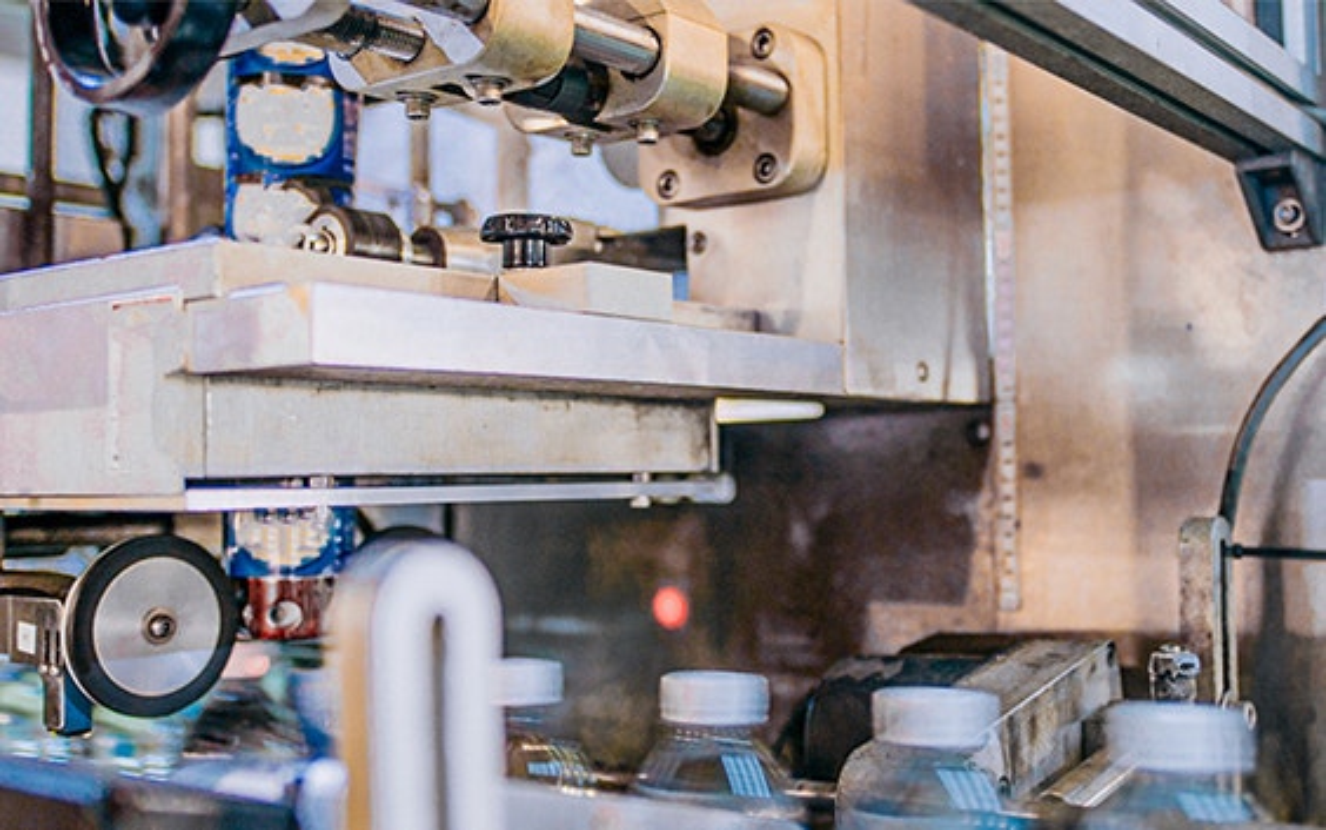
How much jaw opening does the clear plastic bottle at (715, 746) require? I need it in cm. A rough figure will do.
6 cm
How far away does the metal clamp block at (751, 135) sit from the point where this was shot? I need it in cm. A rough figure will do.
83 cm
What is the depth value of the metal roller at (149, 626)? I need it in cm. A rough figure will do.
74 cm
What would you say the width of the metal roller at (149, 626) is? I need it in cm. A rough figure will do.
6 cm
How long is the metal clamp block at (751, 135)? I need it in cm. A rough figure will do.
8 cm
